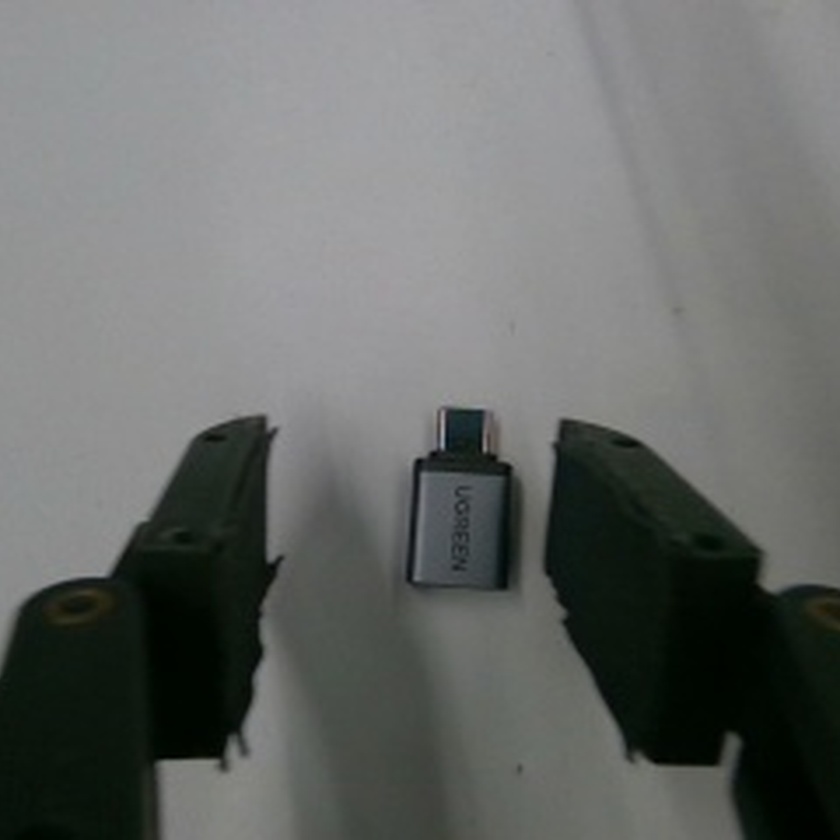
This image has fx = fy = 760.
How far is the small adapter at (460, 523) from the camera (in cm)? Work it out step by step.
Physical size ~ 2.6 cm
Endpoints: (456, 585), (468, 410)
Size in pixels = sqrt((468 - 456)**2 + (585 - 410)**2) = 175 px
Distance from the camera = focal length * physical size / size in pixels = 760 * 2.6 / 175 = 11.3 cm
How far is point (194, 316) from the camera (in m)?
0.13
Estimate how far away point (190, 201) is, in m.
0.13
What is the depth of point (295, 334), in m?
0.12
